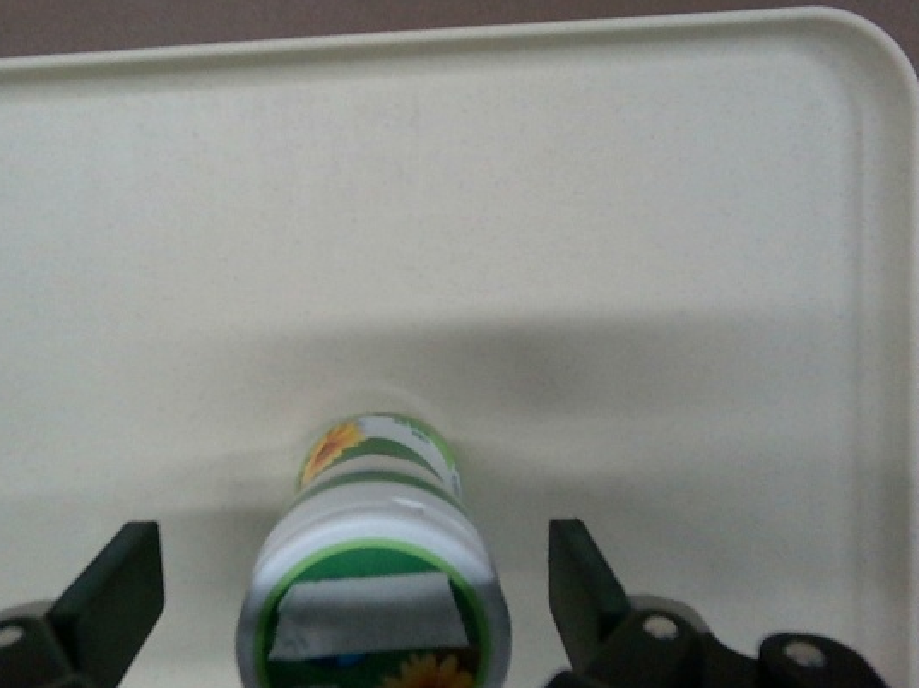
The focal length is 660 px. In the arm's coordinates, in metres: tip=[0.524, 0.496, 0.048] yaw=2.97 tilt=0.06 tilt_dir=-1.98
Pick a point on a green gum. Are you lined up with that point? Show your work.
Green gum: at (372, 598)
Going straight down, the gripper lands at: (358, 525)
Gap right in the picture ≈ 0.004 m
Gap up in the picture ≈ 0.000 m
Picture right, in the arm's axes = (cos(yaw), sin(yaw)) = (cos(2.97), sin(2.97)) = (-0.985, 0.171)
Picture up, in the arm's axes = (-sin(yaw), cos(yaw)) = (-0.171, -0.985)
Move = gap right · picture right + gap up · picture up = 0.004 · (-0.985, 0.171) + 0.000 · (-0.171, -0.985) = (-0.004, 0.001) m
Goal = tip + move = (0.524, 0.496) + (-0.004, 0.001) = (0.520, 0.497) m
Length of the move = √((-0.004)² + 0.001²) = 0.004 m
Lined up (within 0.02 m)? 0.004 < 0.02, so yes
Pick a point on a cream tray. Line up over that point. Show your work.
Cream tray: at (358, 195)
Going straight down, the gripper lands at: (358, 525)
Gap right in the picture ≈ -0.002 m
Gap up in the picture ≈ 0.081 m
Picture right, in the arm's axes = (cos(yaw), sin(yaw)) = (cos(2.97), sin(2.97)) = (-0.985, 0.171)
Picture up, in the arm's axes = (-sin(yaw), cos(yaw)) = (-0.171, -0.985)
Move = gap right · picture right + gap up · picture up = -0.002 · (-0.985, 0.171) + 0.081 · (-0.171, -0.985) = (-0.012, -0.080) m
Goal = tip + move = (0.524, 0.496) + (-0.012, -0.080) = (0.512, 0.416) m
Length of the move = √((-0.012)² + (-0.080)²) = 0.081 m
Lined up already (within 0.02 m)? 0.081 ≥ 0.02, so no
